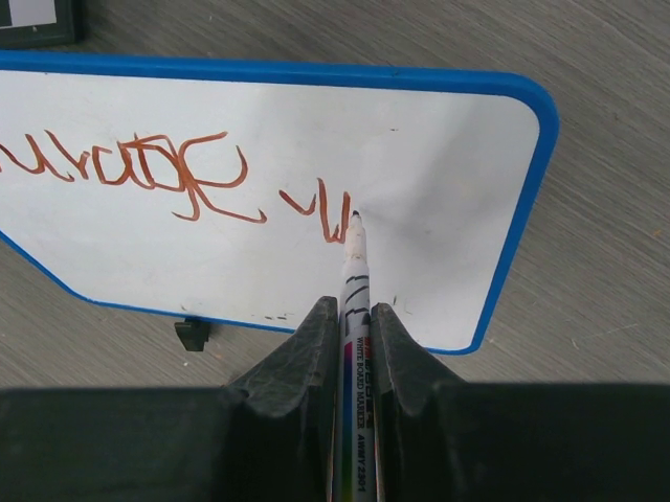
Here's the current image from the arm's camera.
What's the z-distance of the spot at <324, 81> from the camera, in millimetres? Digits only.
146
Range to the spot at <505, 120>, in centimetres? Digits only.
13.9
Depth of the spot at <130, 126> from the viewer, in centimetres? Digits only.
18.5
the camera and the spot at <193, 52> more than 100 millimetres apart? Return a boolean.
true
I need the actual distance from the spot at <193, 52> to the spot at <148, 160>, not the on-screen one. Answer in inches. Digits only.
7.0
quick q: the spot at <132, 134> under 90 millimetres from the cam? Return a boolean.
false
